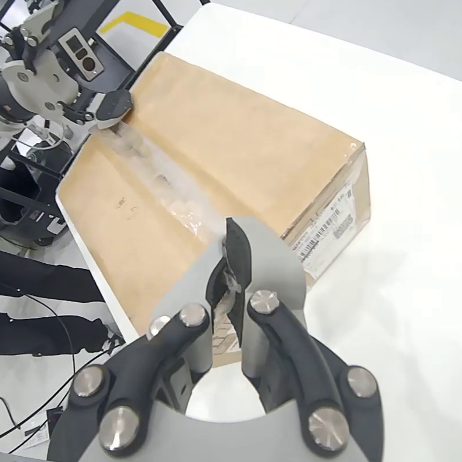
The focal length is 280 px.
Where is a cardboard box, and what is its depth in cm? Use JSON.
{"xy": [213, 150], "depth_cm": 26.6}
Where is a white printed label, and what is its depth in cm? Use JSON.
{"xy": [332, 231], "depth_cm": 27.4}
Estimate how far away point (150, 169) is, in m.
0.298
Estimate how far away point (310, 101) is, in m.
0.428
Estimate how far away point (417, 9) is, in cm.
103.7
